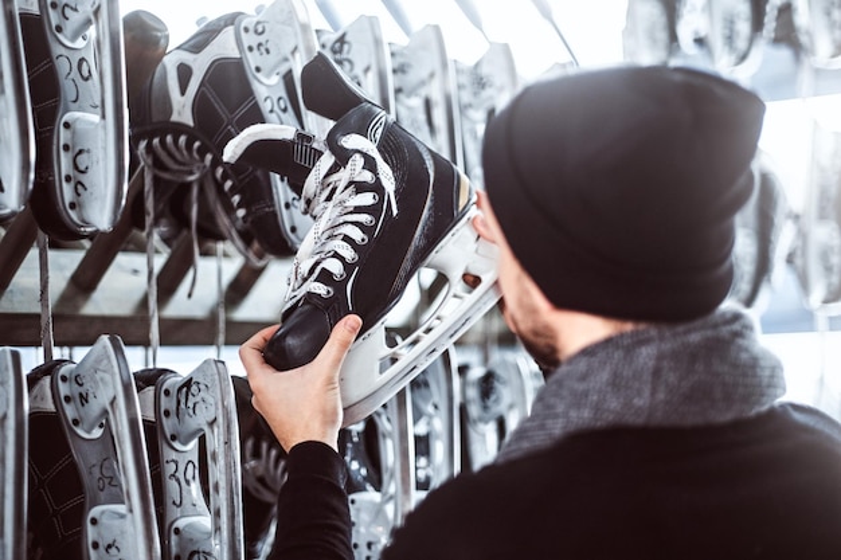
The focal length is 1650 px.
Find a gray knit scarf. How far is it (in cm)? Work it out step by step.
Pixel: (656, 383)
Edges: (505, 442), (771, 353)
Size in pixels = sqrt((771 - 505)**2 + (442 - 353)**2) = 280 px
Real size ~ 20.1 cm
Distance from the camera = focal length * real size / size in pixels = 1650 * 20.1 / 280 = 118.4 cm
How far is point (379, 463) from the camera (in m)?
1.986
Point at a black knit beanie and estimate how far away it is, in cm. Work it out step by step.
Pixel: (625, 188)
Edges: (485, 188), (751, 185)
Size in pixels = sqrt((751 - 485)**2 + (188 - 185)**2) = 266 px
Real size ~ 19.0 cm
Distance from the camera = focal length * real size / size in pixels = 1650 * 19.0 / 266 = 117.9 cm
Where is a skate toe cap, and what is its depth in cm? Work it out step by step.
Pixel: (298, 339)
Edges: (272, 365), (324, 313)
Size in pixels = sqrt((324 - 272)**2 + (365 - 313)**2) = 74 px
Real size ~ 6.4 cm
Distance from the camera = focal length * real size / size in pixels = 1650 * 6.4 / 74 = 142.7 cm
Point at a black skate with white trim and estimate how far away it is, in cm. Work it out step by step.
Pixel: (375, 242)
Edges: (327, 57), (396, 390)
Size in pixels = sqrt((396 - 327)**2 + (390 - 57)**2) = 340 px
Real size ~ 31.2 cm
Distance from the camera = focal length * real size / size in pixels = 1650 * 31.2 / 340 = 151.4 cm
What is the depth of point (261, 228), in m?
1.713
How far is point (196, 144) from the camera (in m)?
1.681
